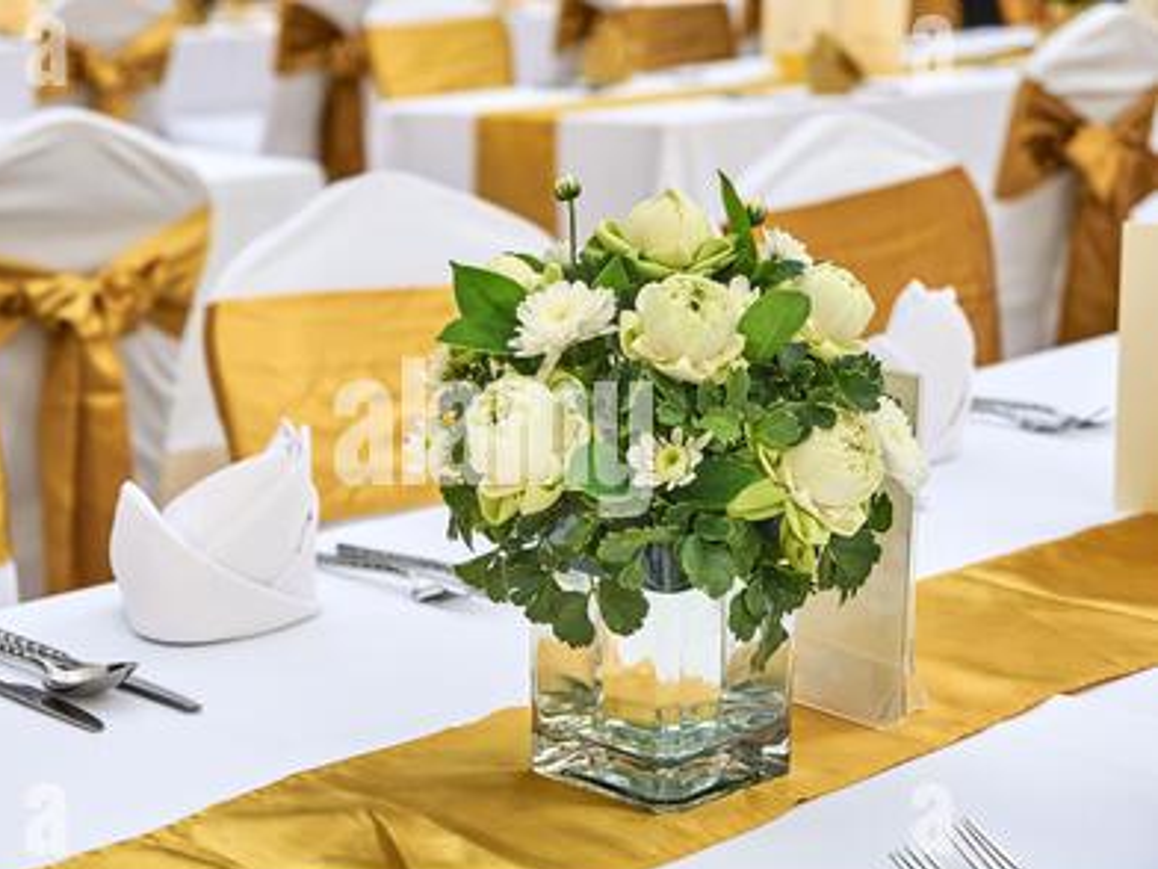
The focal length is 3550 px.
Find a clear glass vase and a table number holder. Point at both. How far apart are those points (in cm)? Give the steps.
Clear glass vase: pixel (663, 704), depth ≈ 193.5 cm
Table number holder: pixel (869, 622), depth ≈ 204.0 cm
Gap across the image ≈ 13.0 cm
Depth gap = 204.0 − 193.5 = 10.5 cm
Distance = √(gap across the image² + depth gap²) = √(13.0² + 10.5²) = 16.7 cm
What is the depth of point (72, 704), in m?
2.078
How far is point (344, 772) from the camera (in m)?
1.990
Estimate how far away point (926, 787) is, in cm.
196.8
